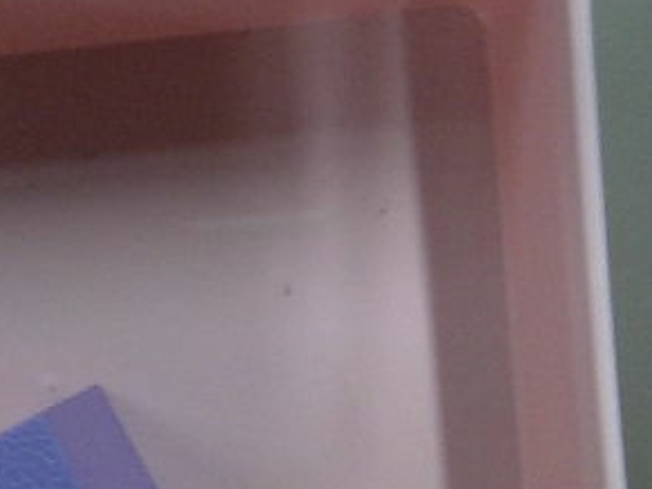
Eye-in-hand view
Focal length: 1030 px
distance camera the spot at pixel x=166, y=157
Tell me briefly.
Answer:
33.8 centimetres.
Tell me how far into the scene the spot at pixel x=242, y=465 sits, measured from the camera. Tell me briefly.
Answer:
Approximately 33.6 centimetres.
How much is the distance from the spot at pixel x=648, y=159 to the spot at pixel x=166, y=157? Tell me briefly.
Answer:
Estimated: 15.3 centimetres.
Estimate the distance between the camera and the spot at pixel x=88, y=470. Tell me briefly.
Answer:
Close to 29.3 centimetres.
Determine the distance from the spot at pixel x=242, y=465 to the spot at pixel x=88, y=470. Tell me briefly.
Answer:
About 6.1 centimetres, straight-line.
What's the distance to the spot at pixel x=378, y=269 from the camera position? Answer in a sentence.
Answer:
That's 33.4 centimetres.
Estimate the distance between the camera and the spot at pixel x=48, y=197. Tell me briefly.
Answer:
34.1 centimetres from the camera.
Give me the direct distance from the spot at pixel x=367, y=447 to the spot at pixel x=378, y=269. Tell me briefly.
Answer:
Just about 5.8 centimetres.
